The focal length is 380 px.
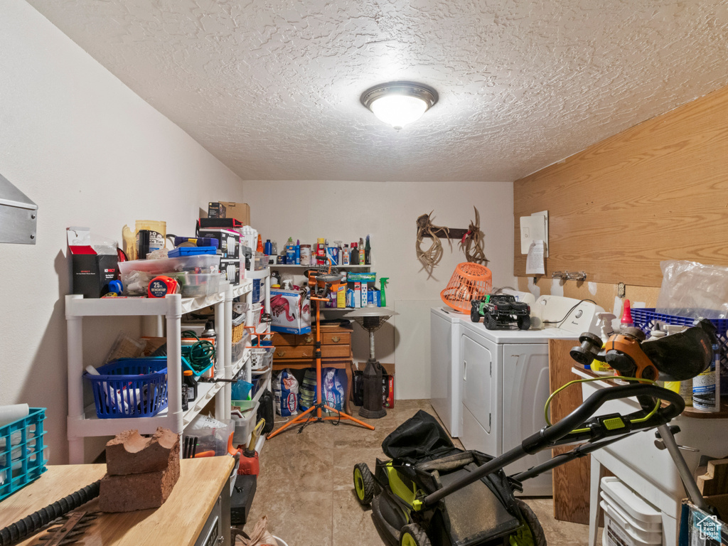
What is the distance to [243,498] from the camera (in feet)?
6.76

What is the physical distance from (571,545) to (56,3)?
3.03 meters

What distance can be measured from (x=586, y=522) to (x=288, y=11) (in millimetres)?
2786

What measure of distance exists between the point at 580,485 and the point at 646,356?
1.59m

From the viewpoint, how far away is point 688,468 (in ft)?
3.99

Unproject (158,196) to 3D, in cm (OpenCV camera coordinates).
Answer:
(-111, -41, 208)

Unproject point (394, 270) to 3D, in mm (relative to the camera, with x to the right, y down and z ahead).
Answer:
(313, -26, 3980)

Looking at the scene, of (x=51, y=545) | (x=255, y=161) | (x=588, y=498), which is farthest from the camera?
(x=255, y=161)

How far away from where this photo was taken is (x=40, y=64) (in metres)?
1.25

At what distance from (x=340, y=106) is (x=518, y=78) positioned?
0.87 meters

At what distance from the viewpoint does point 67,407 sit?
4.62ft

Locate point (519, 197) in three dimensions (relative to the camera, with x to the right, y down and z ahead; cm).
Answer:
(156, -75, 385)

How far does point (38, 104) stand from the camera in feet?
4.09

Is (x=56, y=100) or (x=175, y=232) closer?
(x=56, y=100)

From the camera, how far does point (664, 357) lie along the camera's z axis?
951 millimetres

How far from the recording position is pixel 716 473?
1.24 metres

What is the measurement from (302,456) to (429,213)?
99.8 inches

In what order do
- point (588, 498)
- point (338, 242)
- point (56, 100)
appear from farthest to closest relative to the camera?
1. point (338, 242)
2. point (588, 498)
3. point (56, 100)

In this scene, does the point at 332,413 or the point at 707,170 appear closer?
the point at 707,170

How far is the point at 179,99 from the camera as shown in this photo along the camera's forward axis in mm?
1913

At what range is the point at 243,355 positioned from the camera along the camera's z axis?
2.46 metres

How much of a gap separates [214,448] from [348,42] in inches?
73.9

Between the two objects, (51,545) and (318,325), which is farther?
(318,325)
